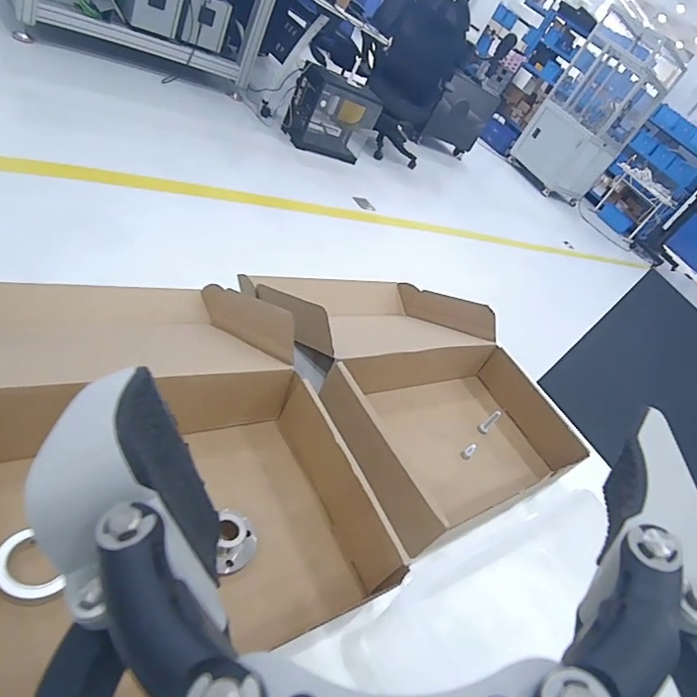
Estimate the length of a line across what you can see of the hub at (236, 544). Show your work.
Physical size ≈ 4.6 cm
Edges: (235, 572), (238, 512)
Apparent size = sqrt((238 - 235)^2 + (572 - 512)^2) = 60 px
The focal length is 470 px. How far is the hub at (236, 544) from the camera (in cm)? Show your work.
Distance = focal length * physical size / apparent size = 470 * 4.6 / 60 = 36.0 cm
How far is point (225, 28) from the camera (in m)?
2.572
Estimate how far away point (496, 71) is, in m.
4.706
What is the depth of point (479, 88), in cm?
422.1
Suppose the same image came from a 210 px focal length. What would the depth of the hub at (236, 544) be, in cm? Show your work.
Distance = focal length * physical size / apparent size = 210 * 4.6 / 60 = 16.1 cm
